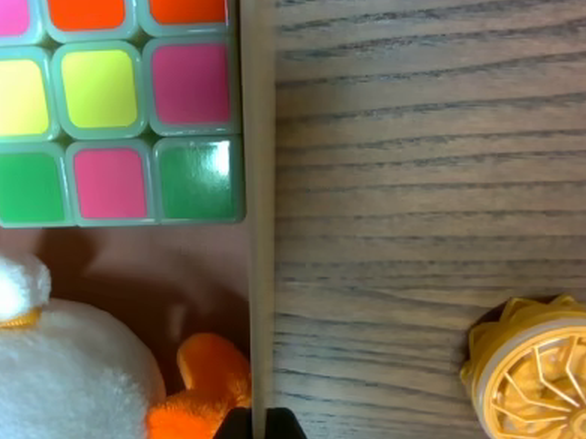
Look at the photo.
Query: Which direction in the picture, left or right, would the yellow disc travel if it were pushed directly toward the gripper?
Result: Left.
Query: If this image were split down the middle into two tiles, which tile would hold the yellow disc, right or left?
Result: Right.
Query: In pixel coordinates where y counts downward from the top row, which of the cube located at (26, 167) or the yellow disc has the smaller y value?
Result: The cube.
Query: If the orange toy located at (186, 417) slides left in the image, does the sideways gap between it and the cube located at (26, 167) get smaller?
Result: Yes.
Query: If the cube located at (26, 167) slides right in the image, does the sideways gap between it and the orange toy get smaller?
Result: Yes.
